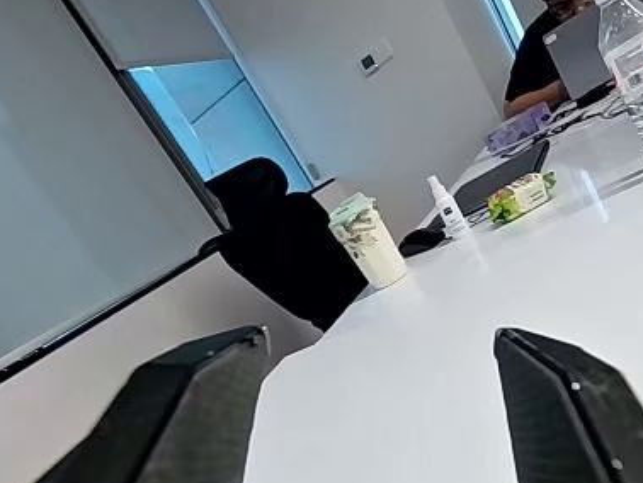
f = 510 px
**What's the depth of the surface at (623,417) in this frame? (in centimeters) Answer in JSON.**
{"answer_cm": 5.8}

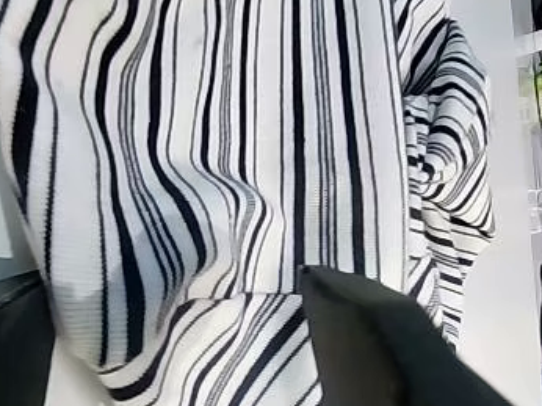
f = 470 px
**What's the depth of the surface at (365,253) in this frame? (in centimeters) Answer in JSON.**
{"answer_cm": 17.3}

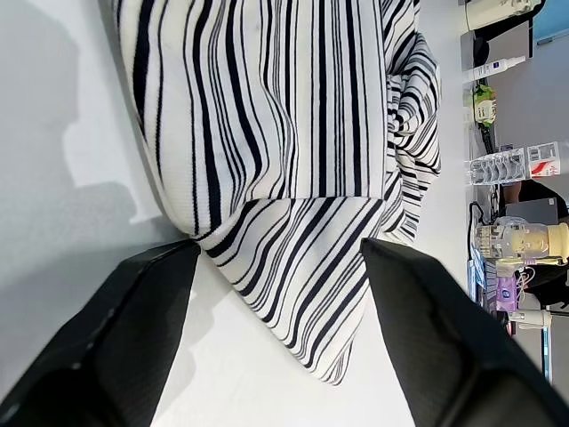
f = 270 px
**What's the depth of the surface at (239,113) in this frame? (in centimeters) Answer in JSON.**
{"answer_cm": 10.8}

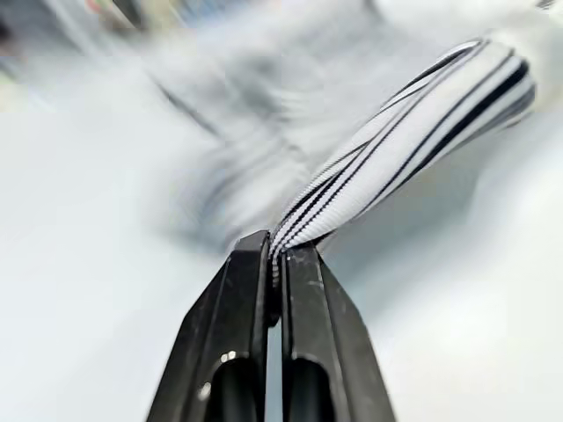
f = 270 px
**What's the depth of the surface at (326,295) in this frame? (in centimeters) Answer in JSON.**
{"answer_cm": 6.3}

